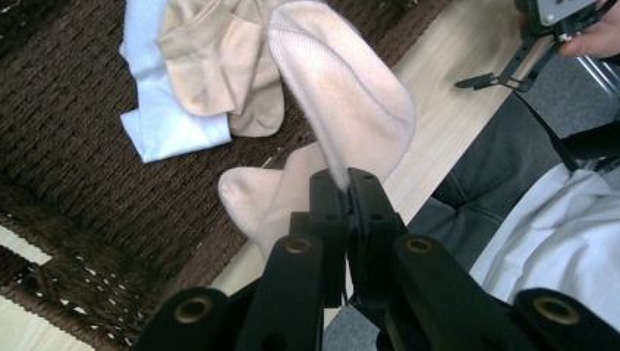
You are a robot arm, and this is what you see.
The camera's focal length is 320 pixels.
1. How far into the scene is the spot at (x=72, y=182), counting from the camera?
It's 28.5 cm away.
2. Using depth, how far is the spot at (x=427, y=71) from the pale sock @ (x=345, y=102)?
About 26.7 cm.
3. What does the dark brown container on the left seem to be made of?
It seems to be made of woven wicker or a similar woven material.
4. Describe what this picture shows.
A black gripper holds pale socks at the edge of a dark brown woven basket containing more folded socks or cloth, while a person sits on the right with a hand on another device.
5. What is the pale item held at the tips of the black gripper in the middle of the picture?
It is a pale pinkish-cream pair of socks.
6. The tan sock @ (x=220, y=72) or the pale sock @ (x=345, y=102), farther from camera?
The tan sock, I'd say.
